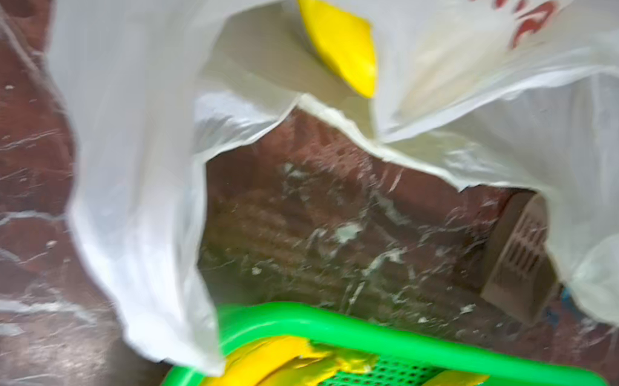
Find the depth of the spot at pixel (x=225, y=232).
=> 10.9 inches.
Find the depth of the spot at pixel (x=55, y=120).
=> 8.6 inches.
Find the depth of the spot at pixel (x=450, y=337).
=> 15.7 inches.
Find the depth of the spot at pixel (x=294, y=177).
=> 11.7 inches.
Find the depth of the spot at pixel (x=108, y=316).
=> 9.6 inches.
Find the depth of the spot at pixel (x=33, y=276).
=> 8.7 inches.
What distance separates the spot at pixel (x=378, y=228) from the camera?
=> 13.4 inches.
How much distance lies between the spot at pixel (x=378, y=228) and the spot at pixel (x=294, y=177), point to point?
=> 3.4 inches.
